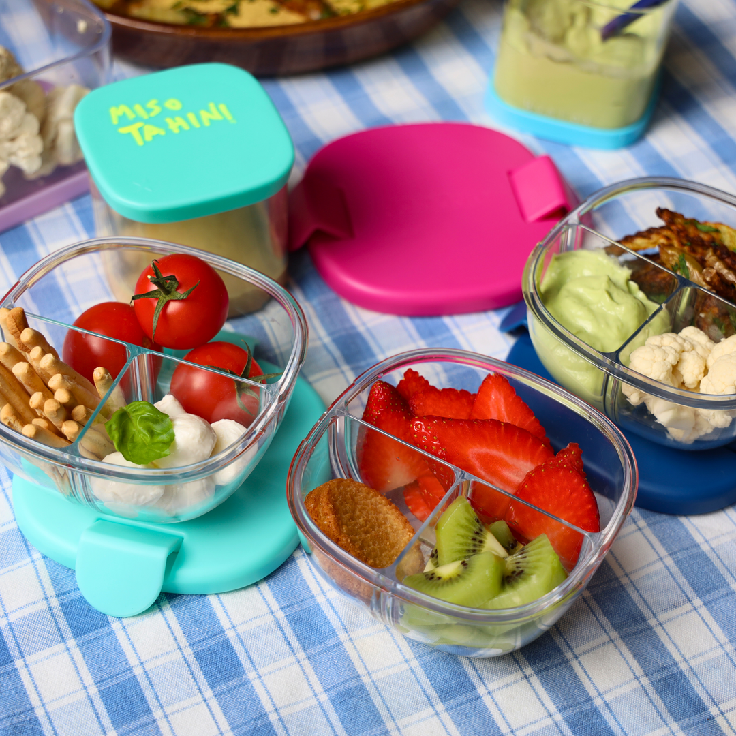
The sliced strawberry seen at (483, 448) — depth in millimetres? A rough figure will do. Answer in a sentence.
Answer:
It's about 418 millimetres away.
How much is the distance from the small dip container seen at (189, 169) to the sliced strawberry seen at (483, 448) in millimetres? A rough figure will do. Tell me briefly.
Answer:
~160 millimetres
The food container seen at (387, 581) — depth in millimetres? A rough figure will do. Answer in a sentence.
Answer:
The depth is 379 millimetres.
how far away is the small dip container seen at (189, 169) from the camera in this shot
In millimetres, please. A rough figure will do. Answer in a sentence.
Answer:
The small dip container seen at (189, 169) sits about 463 millimetres away.
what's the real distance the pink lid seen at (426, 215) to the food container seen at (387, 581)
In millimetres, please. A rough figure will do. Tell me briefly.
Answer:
Roughly 217 millimetres in a straight line.
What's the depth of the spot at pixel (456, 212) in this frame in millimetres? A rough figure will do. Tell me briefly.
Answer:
548 millimetres from the camera.
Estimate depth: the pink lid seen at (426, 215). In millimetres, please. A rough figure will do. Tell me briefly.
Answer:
545 millimetres or so.
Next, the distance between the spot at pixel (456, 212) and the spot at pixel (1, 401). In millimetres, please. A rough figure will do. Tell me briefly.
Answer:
Approximately 235 millimetres.
